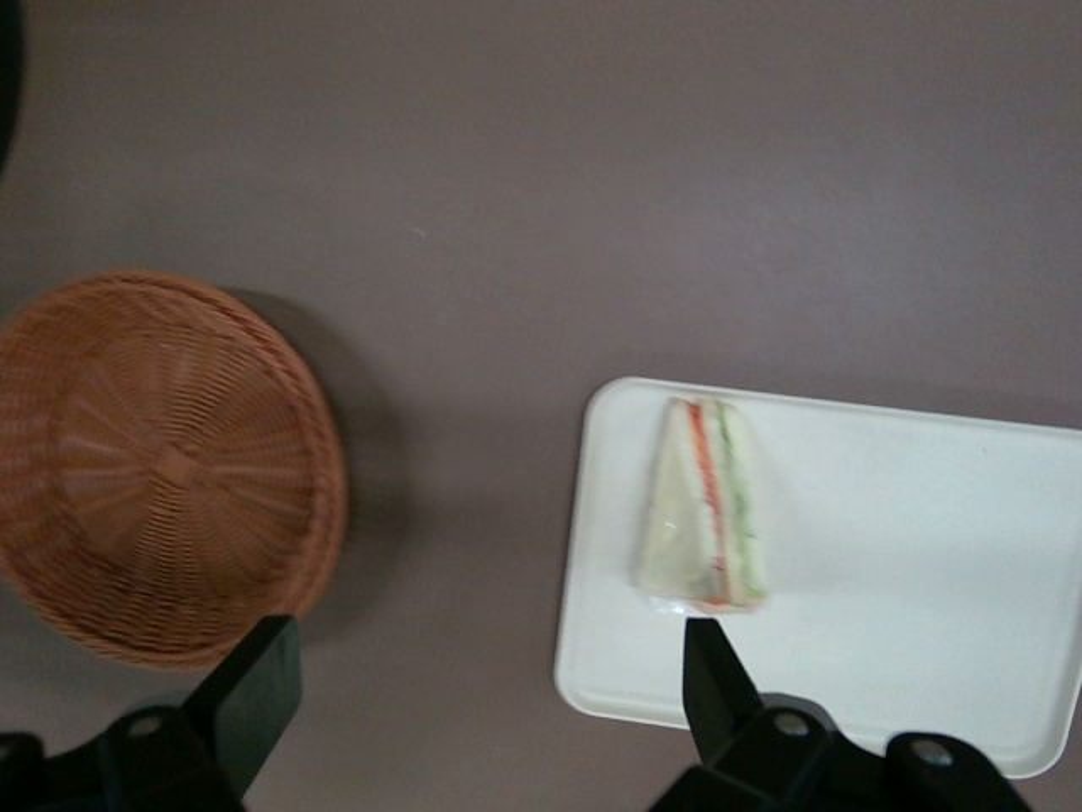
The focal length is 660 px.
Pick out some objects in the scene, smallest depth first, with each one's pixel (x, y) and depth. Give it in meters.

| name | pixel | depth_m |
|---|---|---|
| white tray | [923, 570] | 0.476 |
| wrapped sandwich | [700, 550] | 0.487 |
| brown wicker basket | [173, 471] | 0.504 |

